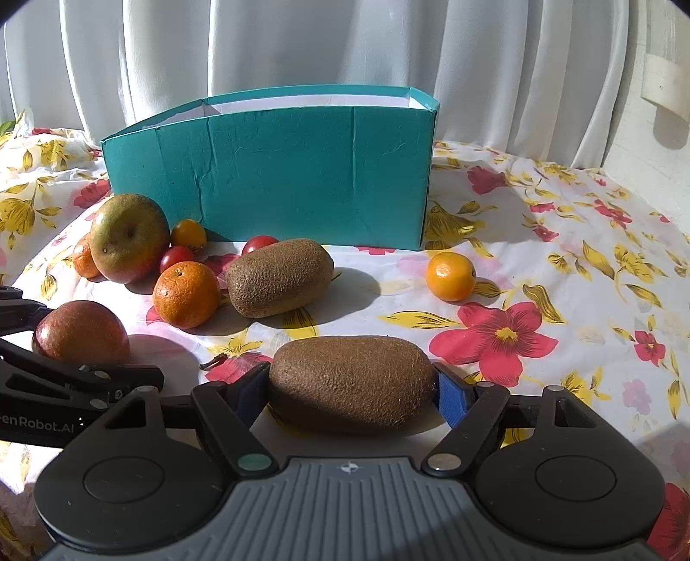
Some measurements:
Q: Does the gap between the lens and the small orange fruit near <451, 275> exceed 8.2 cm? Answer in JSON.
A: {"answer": true}
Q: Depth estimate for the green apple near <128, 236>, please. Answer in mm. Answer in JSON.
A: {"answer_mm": 193}
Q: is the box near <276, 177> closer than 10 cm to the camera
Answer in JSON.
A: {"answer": false}
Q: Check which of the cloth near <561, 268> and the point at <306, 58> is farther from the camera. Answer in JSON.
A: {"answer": "point at <306, 58>"}
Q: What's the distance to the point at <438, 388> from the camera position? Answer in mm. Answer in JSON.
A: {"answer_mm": 131}
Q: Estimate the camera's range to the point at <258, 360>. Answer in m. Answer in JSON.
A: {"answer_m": 0.169}
